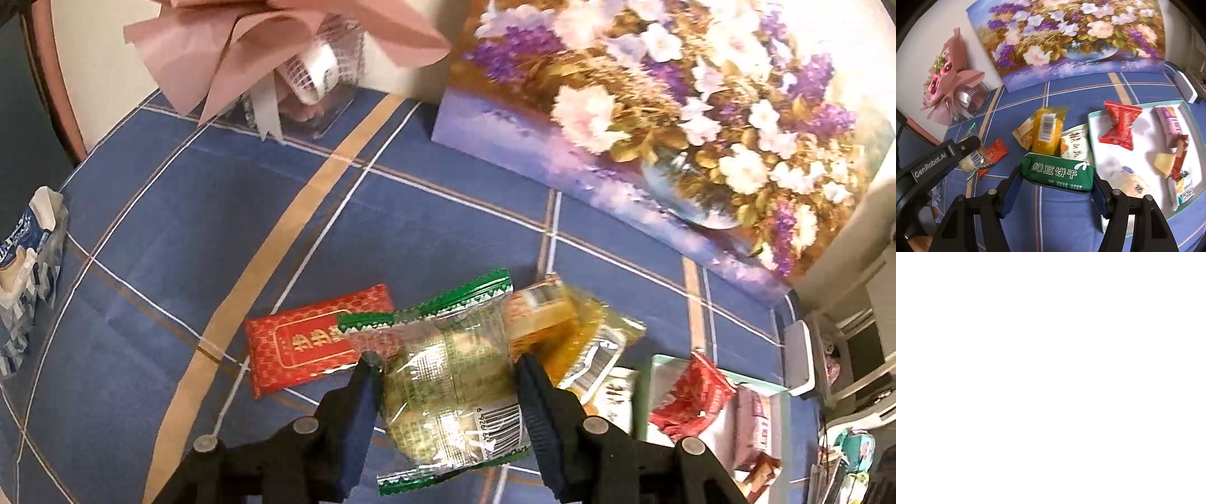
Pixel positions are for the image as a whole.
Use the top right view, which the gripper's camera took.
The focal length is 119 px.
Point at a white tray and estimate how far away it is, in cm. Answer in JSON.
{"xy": [1090, 131], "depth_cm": 20.6}
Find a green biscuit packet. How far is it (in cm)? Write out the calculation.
Pixel: (1056, 172)
Endpoints: (1054, 186), (1058, 157)
Size in the image = √((1058 − 1054)² + (186 − 157)²) = 29 px
True size ≈ 2.5 cm
Distance from the camera = focal length × true size ÷ size in the image = 119 × 2.5 ÷ 29 = 10.3 cm
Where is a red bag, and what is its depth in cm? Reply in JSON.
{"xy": [1118, 127], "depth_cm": 17.3}
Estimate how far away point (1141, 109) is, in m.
0.17
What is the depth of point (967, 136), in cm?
14.7
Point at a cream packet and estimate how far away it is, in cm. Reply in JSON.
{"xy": [1074, 143], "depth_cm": 21.7}
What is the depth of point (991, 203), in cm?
5.9
